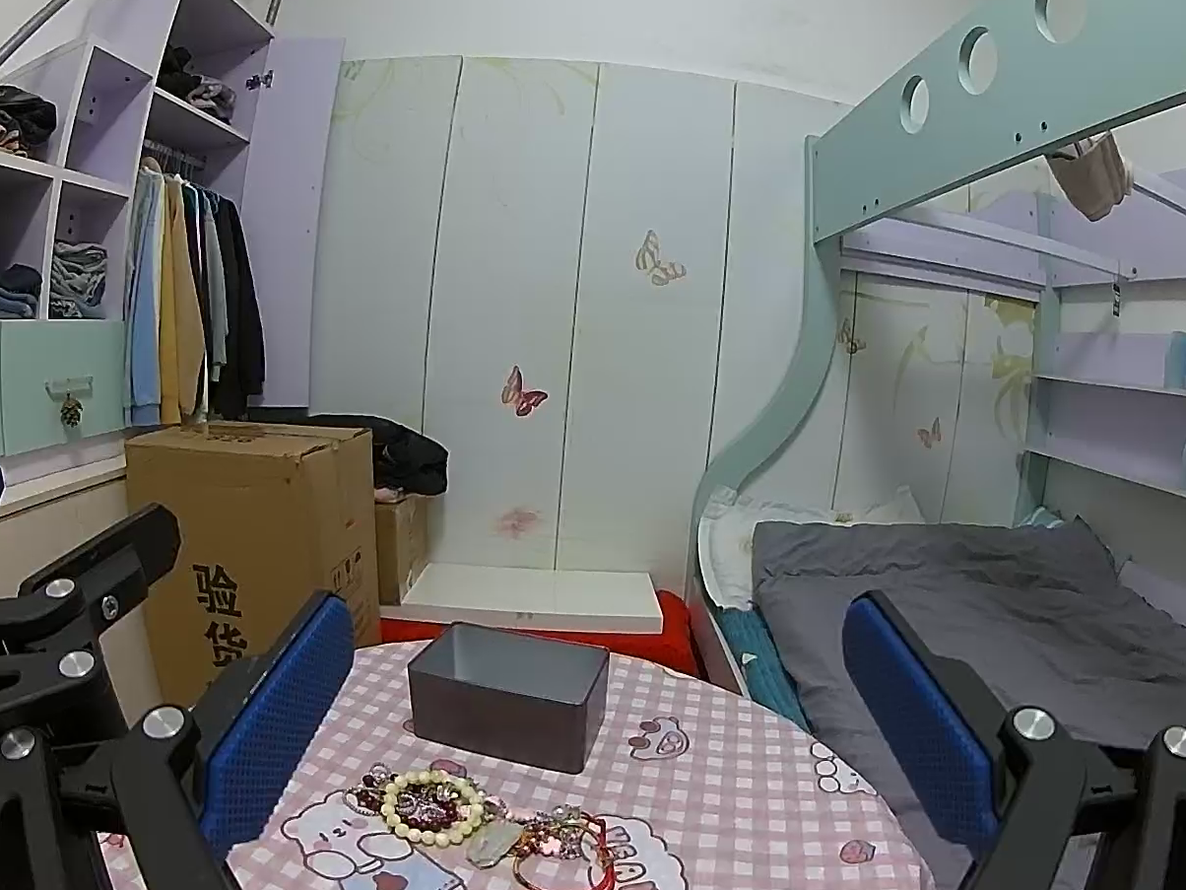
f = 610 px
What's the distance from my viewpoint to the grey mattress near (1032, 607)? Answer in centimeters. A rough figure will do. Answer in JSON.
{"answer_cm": 103}
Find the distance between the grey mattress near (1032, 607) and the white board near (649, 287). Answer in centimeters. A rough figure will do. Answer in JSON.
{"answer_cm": 124}
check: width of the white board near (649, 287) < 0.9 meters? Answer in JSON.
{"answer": true}
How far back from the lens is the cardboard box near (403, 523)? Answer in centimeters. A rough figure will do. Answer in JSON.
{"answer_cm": 138}
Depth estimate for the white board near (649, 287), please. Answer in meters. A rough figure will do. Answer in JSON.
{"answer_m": 1.59}
